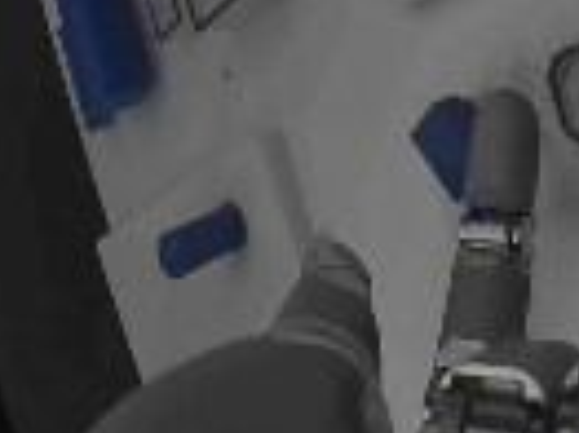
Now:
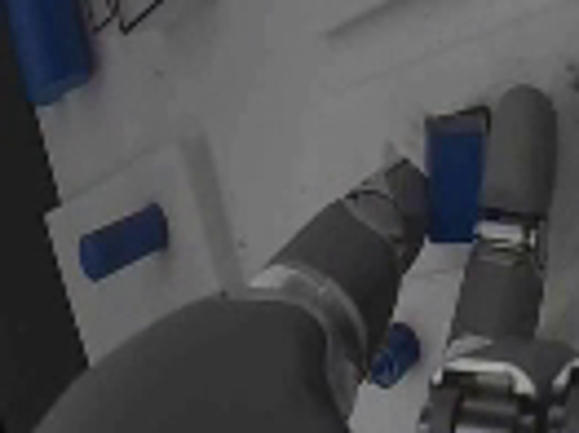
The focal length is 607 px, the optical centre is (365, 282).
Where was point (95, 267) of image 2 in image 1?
[174, 265]
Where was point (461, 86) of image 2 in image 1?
[557, 30]
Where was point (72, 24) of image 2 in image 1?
[128, 38]
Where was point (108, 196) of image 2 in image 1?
[171, 206]
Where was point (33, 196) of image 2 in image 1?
[86, 224]
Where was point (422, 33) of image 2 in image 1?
out of view
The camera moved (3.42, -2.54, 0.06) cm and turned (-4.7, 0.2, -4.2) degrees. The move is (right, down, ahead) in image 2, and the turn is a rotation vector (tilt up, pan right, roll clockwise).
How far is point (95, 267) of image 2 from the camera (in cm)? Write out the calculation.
Match in image 1: (174, 265)
Lens distortion: too large to triangulate
Estimated depth ≈ 22.5 cm
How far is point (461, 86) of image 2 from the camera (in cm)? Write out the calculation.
Match in image 1: (557, 30)
Lens distortion: too large to triangulate
Estimated depth ≈ 15.8 cm
